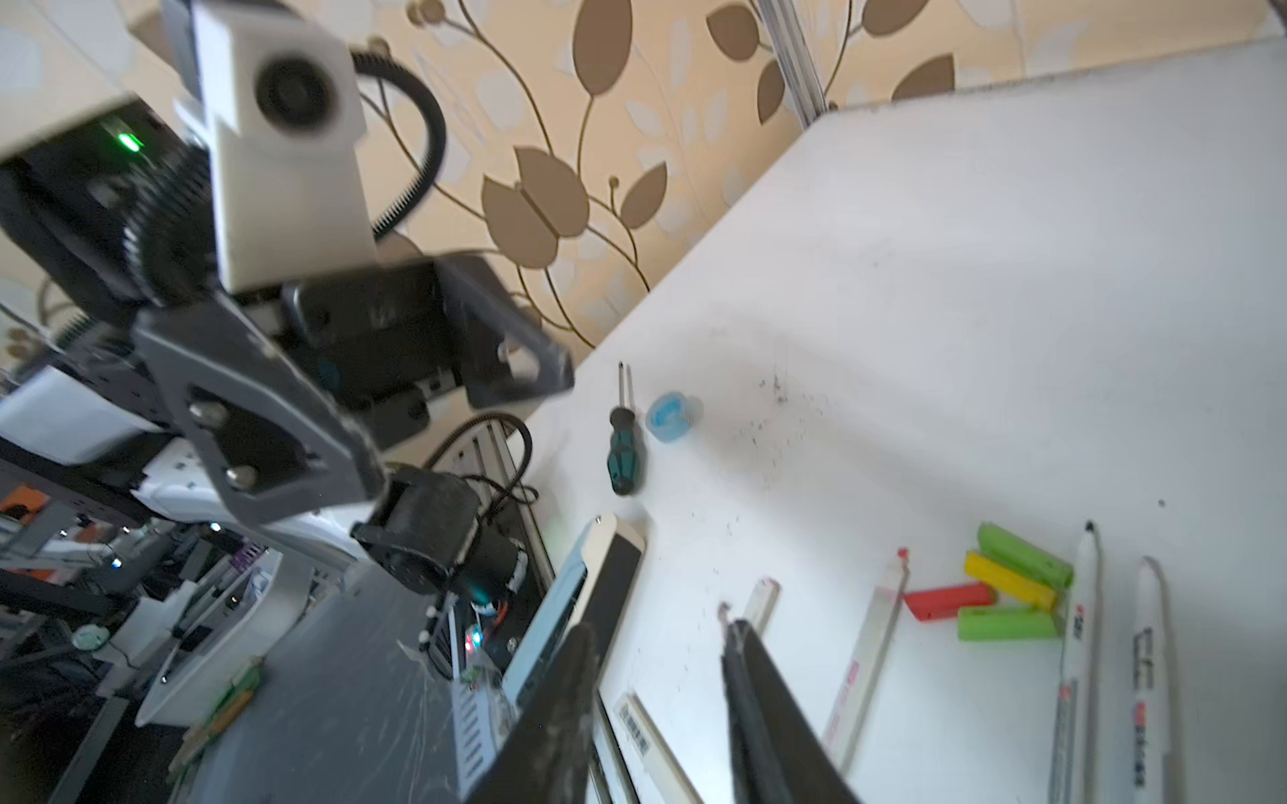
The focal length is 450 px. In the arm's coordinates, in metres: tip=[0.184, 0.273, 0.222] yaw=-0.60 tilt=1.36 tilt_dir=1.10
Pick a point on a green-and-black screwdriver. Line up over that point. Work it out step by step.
Green-and-black screwdriver: pixel (624, 446)
Spot straight below the gripper: below the image
Gap right in the image ≈ -0.151 m
Gap up in the image ≈ 0.272 m
Image right, in the arm's axes = (cos(yaw), sin(yaw)) = (cos(-0.60), sin(-0.60)) = (0.825, -0.565)
Image up, in the arm's axes = (-sin(yaw), cos(yaw)) = (0.565, 0.825)
Move = gap right * image right + gap up * image up = -0.151 * (0.825, -0.565) + 0.272 * (0.565, 0.825) = (0.029, 0.310) m
New position = tip + move = (0.184, 0.273) + (0.029, 0.310) = (0.213, 0.583) m
Length of the move = sqrt(0.029^2 + 0.310^2) = 0.311 m
Lined up to begin with (within 0.02 m)? 0.311 >= 0.02, so no
